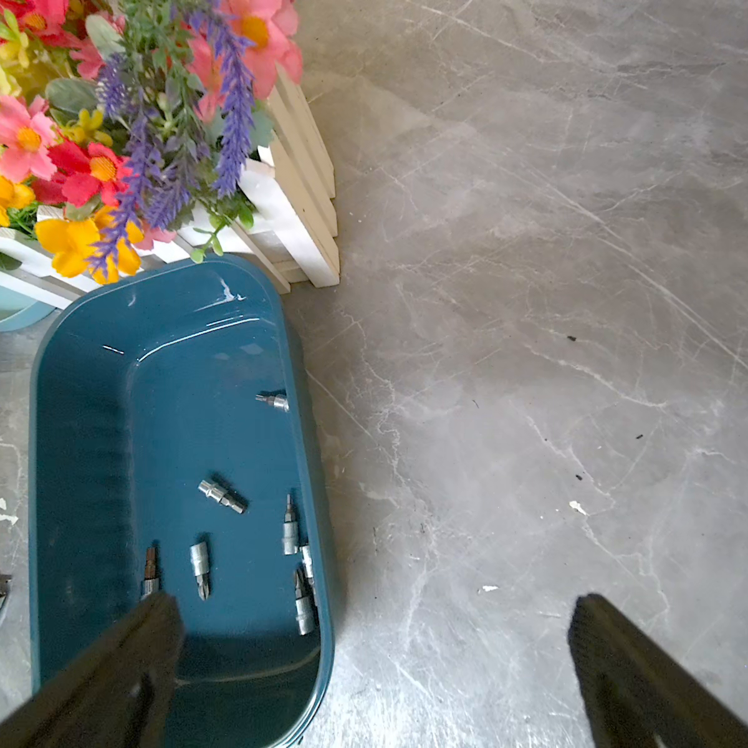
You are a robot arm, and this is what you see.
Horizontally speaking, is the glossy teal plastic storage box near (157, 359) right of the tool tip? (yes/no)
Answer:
No.
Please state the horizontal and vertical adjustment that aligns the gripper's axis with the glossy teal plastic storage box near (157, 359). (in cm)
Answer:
16.1 to the left, then 4.4 down
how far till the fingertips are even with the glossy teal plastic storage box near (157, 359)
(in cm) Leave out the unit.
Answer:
22.3
